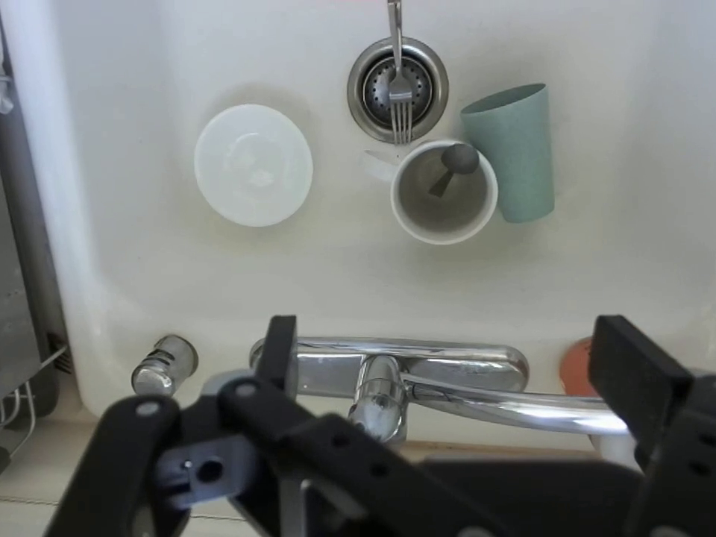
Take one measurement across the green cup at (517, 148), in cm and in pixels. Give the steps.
True size ≈ 14.2 cm
Edge pixels: (501, 92), (537, 218)
Apparent size = sqrt((537 - 501)^2 + (218 - 92)^2) = 131 px
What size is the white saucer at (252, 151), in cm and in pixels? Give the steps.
True size ≈ 13.8 cm
Edge pixels: (253, 104), (253, 226)
Apparent size = 226 - 104 = 122 px
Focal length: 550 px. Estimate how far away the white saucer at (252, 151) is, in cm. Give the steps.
Distance = focal length * true size / apparent size = 550 * 13.8 / 122 = 62.2 cm
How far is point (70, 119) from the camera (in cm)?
48.4
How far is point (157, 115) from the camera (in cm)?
59.8
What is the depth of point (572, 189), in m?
0.617
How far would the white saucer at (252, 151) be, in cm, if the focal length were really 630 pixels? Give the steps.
Distance = focal length * true size / apparent size = 630 * 13.8 / 122 = 71.3 cm
